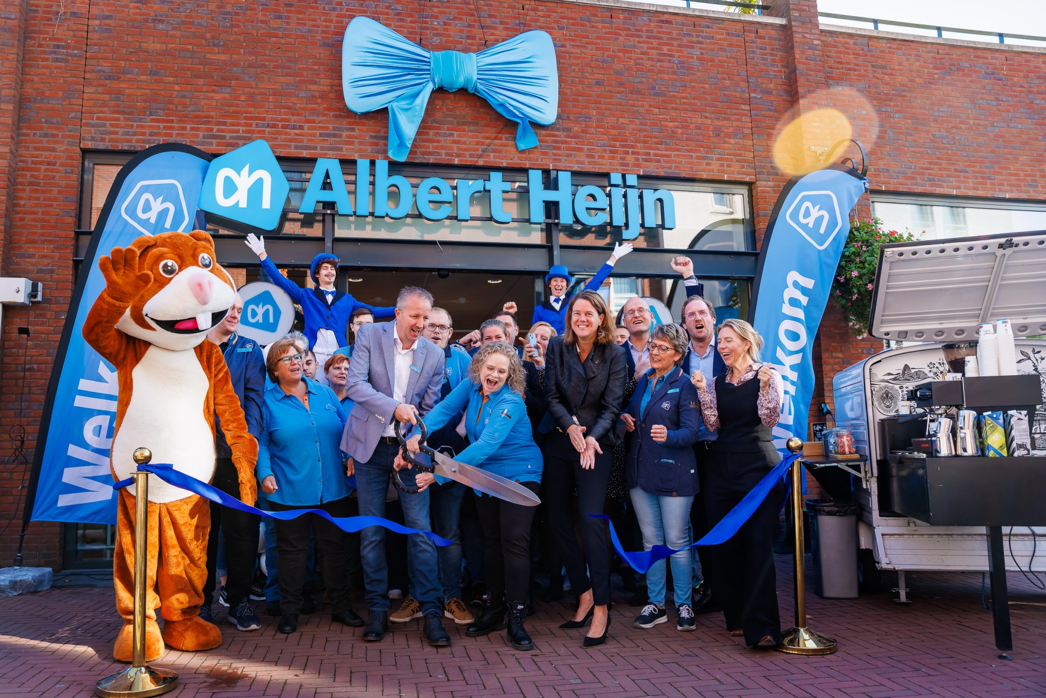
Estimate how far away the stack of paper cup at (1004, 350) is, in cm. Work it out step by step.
Edge pixels: (1003, 319), (1008, 375)
Actual span: about 33.6 cm
Span in pixels = sqrt((1008 - 1003)^2 + (375 - 319)^2) = 56 px
Focal length: about 720 px
Distance from the camera = focal length * actual span / span in pixels = 720 * 33.6 / 56 = 432.0 cm
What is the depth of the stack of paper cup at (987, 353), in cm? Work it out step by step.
Edge pixels: (985, 323), (988, 376)
Actual span: about 31.8 cm
Span in pixels = sqrt((988 - 985)^2 + (376 - 323)^2) = 53 px
Distance from the camera = focal length * actual span / span in pixels = 720 * 31.8 / 53 = 432.0 cm
